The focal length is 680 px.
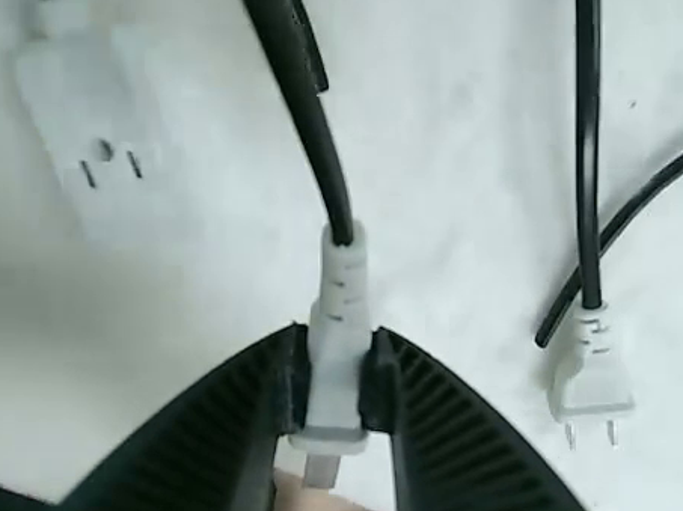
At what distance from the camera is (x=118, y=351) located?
0.207 metres

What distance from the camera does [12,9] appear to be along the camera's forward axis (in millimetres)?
155

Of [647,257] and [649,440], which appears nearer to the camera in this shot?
[647,257]

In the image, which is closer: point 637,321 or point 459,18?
point 459,18

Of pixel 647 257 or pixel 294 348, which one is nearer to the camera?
pixel 294 348

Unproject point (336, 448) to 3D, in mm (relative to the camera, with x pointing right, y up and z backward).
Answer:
(-1, -37, -130)

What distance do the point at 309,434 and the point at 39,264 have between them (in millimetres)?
105

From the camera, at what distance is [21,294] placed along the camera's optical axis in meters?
0.198

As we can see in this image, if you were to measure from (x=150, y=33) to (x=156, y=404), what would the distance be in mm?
115

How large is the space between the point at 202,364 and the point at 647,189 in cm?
13.4

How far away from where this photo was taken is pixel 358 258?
4.88 inches

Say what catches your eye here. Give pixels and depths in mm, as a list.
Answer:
- plug (339, 288): 127 mm
- socket (95, 128): 151 mm

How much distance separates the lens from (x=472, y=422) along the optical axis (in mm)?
104

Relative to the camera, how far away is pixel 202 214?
181 millimetres

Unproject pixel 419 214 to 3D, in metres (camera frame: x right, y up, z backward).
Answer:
(0.021, 0.011, -0.178)

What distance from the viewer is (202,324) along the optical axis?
0.200 m

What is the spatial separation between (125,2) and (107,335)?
9.6cm

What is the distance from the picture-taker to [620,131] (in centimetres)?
16.2
